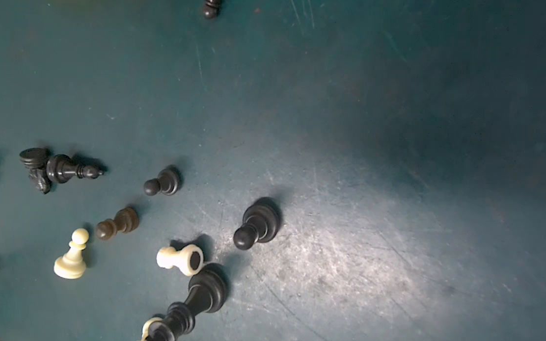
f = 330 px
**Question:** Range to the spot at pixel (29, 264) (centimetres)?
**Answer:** 27.0cm.

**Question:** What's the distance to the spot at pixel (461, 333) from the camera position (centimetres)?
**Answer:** 17.0cm.

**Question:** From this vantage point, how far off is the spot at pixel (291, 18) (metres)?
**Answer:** 0.172m.

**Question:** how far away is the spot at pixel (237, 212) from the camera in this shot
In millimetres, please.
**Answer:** 198mm.

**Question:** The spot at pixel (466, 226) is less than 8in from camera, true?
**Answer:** Yes.

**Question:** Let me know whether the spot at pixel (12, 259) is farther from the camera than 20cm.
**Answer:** Yes.

